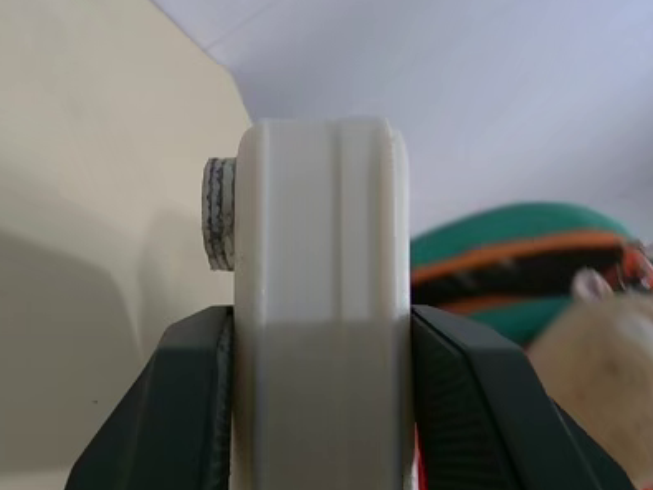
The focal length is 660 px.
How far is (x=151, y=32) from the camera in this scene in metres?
0.486

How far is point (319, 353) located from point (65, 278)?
18.4cm

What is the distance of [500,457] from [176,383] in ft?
0.114

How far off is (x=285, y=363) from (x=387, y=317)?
1.6cm

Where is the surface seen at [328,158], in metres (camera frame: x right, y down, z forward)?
(0.000, -0.013, 0.098)

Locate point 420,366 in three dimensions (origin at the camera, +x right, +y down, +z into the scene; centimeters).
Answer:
(1.3, 1.7, 9.0)

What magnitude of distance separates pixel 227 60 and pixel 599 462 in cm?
60.8

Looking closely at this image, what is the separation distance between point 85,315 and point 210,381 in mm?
192

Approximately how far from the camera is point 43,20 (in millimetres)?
323

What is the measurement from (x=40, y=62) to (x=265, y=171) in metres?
0.252

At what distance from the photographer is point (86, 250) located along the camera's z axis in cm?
26.6

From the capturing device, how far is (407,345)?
0.093 metres

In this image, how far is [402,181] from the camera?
98 mm

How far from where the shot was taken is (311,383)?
8.9 centimetres

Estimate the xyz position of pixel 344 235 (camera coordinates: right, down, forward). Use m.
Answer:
(0.002, -0.001, 0.094)

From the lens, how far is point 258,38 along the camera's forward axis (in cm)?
62.4

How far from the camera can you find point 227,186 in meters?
0.103

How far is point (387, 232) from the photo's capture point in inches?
3.73
